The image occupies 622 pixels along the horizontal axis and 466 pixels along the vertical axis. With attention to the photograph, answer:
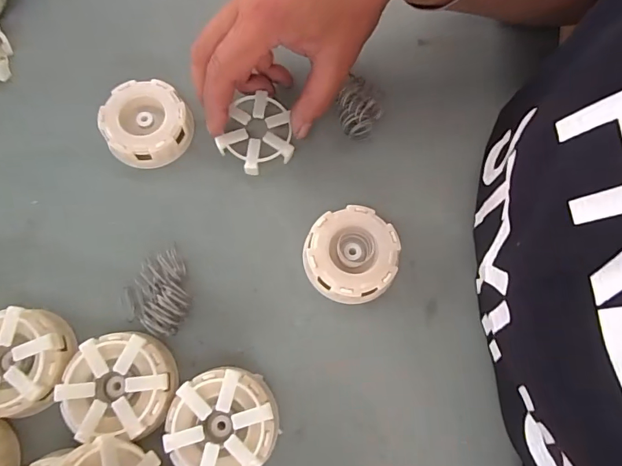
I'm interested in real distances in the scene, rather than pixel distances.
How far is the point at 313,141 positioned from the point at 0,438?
0.27m

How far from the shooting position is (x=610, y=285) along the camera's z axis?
17.6cm

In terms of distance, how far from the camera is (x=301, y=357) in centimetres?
28.2

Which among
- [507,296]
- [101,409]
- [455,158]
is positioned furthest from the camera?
[455,158]

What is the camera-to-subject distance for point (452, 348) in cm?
28.2

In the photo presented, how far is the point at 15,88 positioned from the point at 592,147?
376mm

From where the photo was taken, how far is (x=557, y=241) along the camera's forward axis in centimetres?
19.1

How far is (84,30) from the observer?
34.8 centimetres

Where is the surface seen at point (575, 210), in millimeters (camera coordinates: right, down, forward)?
(112, -9, 186)

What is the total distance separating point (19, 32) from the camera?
33.5 cm

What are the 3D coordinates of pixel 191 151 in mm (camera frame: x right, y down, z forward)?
(-88, -60, 317)

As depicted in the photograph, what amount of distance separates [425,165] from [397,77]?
0.08 m

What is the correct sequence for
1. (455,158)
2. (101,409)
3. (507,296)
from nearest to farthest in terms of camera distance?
(507,296), (101,409), (455,158)

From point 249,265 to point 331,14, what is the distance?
0.541 ft

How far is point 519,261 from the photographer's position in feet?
0.68

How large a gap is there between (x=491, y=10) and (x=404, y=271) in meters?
0.21

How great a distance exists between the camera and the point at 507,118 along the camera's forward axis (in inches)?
11.70

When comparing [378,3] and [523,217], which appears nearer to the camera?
[523,217]

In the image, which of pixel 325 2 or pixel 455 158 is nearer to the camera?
pixel 325 2

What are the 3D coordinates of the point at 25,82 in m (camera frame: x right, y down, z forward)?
(-0.217, -0.114, 0.324)

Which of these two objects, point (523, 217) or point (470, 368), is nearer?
point (523, 217)

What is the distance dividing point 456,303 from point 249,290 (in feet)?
0.46

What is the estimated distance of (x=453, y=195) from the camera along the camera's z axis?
310 millimetres
